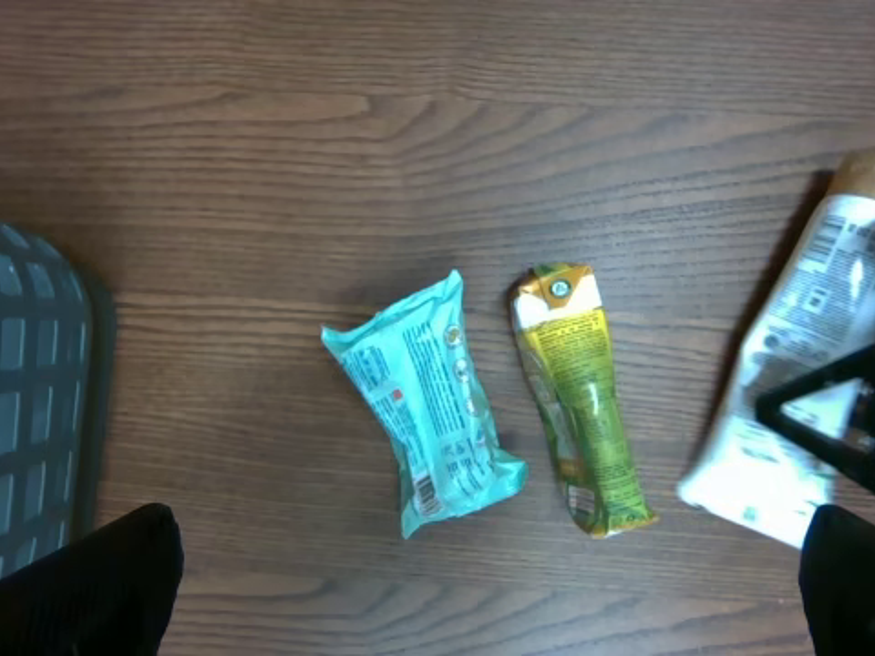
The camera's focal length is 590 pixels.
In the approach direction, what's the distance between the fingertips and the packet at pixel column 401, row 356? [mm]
Approx. 207 millimetres.
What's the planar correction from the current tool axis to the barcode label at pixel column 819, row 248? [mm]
177 millimetres to the right, 25 millimetres down.
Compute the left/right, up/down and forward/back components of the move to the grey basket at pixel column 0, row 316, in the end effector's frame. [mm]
197 millimetres to the left, 29 millimetres down, 148 millimetres forward.
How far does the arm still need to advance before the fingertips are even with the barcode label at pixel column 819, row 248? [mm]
Approx. 225 millimetres.
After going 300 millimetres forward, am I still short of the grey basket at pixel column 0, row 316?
No.
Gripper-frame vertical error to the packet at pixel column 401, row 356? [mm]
79 millimetres down.
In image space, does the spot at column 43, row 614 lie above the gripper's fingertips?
No.
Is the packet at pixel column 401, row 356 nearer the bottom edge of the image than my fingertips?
No.
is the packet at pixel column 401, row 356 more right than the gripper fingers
No.
